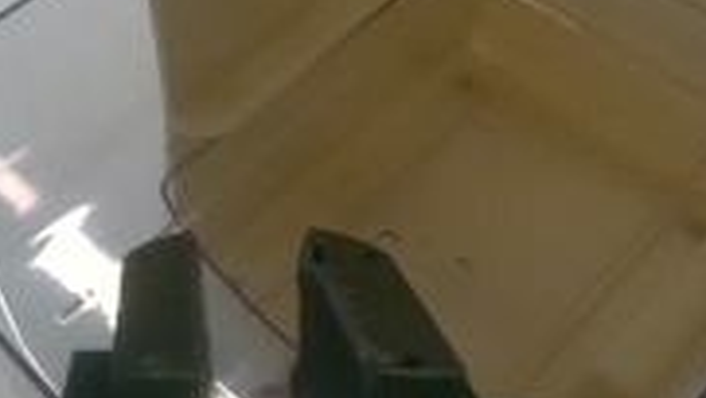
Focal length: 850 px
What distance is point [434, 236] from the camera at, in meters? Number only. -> 0.298
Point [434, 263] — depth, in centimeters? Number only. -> 29.2
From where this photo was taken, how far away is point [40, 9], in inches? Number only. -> 5.9
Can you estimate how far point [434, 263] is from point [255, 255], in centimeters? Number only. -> 5.9
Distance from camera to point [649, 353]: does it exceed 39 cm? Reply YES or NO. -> NO
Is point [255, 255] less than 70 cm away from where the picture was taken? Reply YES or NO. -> YES
